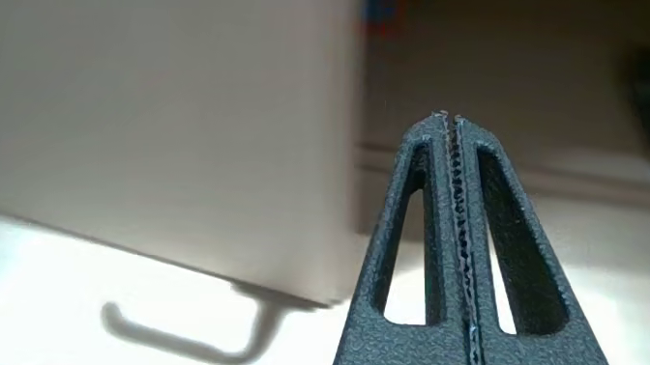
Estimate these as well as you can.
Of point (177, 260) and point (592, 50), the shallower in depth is point (177, 260).
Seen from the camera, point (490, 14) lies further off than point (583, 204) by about 6.6 in.
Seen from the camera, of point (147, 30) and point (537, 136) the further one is point (537, 136).
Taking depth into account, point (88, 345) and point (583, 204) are 30.1 in apart.
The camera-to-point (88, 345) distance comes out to 34.5 in.
